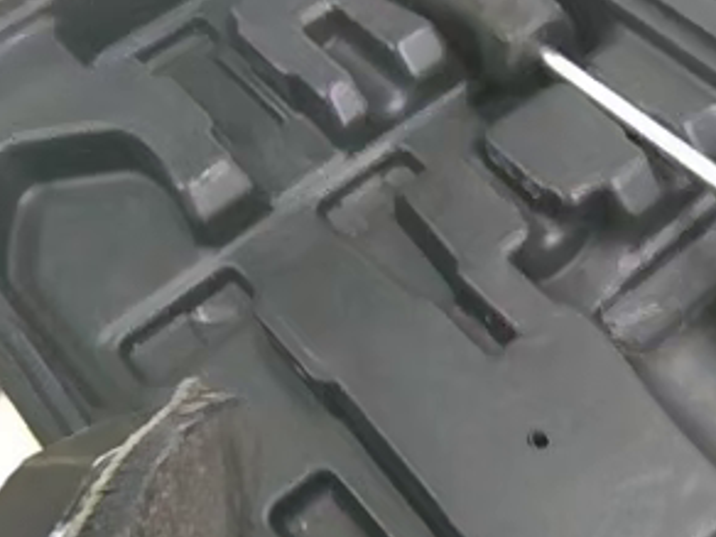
the spot at (447, 1) observed depth (millimetres):
214
distance between the spot at (447, 1) and the spot at (498, 339) (millimetres):
82
measured depth of the spot at (498, 339) (millimetres):
173
the spot at (587, 427) z distance from camera (millimetres):
157
the spot at (114, 74) range from camera (millimetres):
225
the spot at (420, 469) / the spot at (23, 496) distance (millimetres):
92
